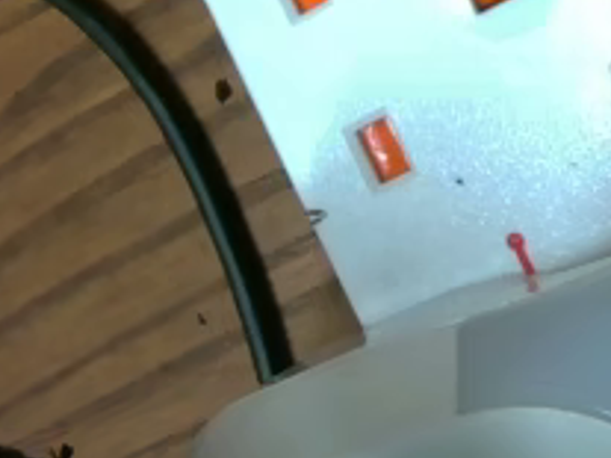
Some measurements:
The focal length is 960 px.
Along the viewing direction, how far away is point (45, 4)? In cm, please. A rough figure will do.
Depth: 16 cm.
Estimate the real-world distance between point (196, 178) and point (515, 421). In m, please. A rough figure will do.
Best guess: 0.09 m.
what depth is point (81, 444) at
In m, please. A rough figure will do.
0.18 m from the camera.
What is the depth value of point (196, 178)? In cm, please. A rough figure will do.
Approximately 16 cm.
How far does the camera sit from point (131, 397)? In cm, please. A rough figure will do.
The camera is 17 cm from point (131, 397).
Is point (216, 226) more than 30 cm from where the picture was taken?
No
